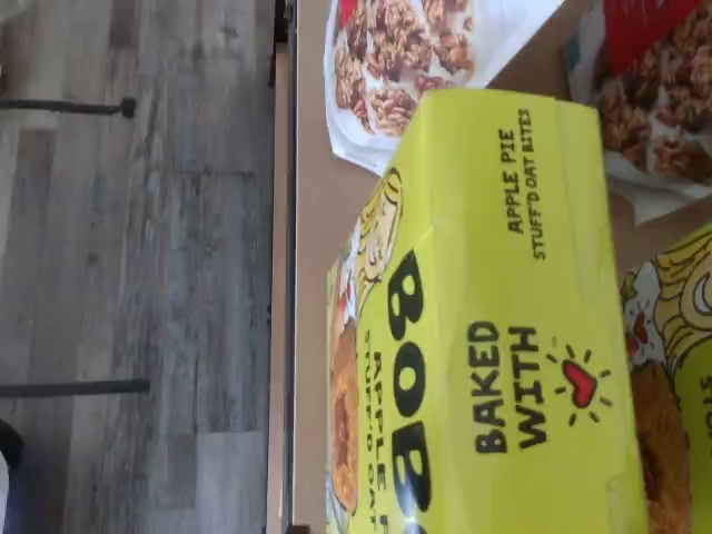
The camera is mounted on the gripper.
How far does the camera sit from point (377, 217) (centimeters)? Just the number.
21.0

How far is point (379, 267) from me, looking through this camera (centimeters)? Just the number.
19.8

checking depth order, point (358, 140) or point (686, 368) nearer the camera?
point (686, 368)

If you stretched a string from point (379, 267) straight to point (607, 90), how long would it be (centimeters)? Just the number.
18.8

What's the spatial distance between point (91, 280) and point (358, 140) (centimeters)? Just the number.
82.8

